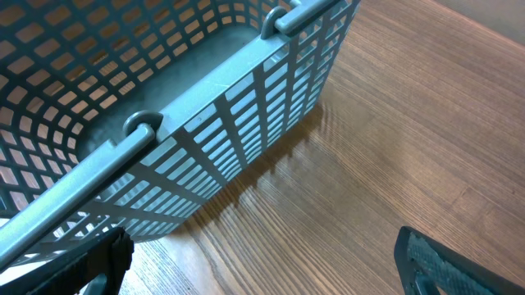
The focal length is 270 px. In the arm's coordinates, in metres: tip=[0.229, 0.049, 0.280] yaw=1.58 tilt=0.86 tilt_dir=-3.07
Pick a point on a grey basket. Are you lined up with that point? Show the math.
Grey basket: pixel (194, 109)
Spot straight below the gripper: (277, 256)
Offset right in the image ≈ -0.038 m
Offset up in the image ≈ 0.069 m
Image right, in the arm's axes = (cos(yaw), sin(yaw)) = (cos(1.58), sin(1.58)) = (-0.009, 1.000)
Image up, in the arm's axes = (-sin(yaw), cos(yaw)) = (-1.000, -0.009)
Move = offset right * image right + offset up * image up = -0.038 * (-0.009, 1.000) + 0.069 * (-1.000, -0.009) = (-0.069, -0.039) m
Goal = tip + move = (0.229, 0.049) + (-0.069, -0.039) = (0.160, 0.010) m
Distance to move = sqrt((-0.069)^2 + (-0.039)^2) = 0.079 m
Lined up (within 0.02 m)? 0.079 >= 0.02, so no
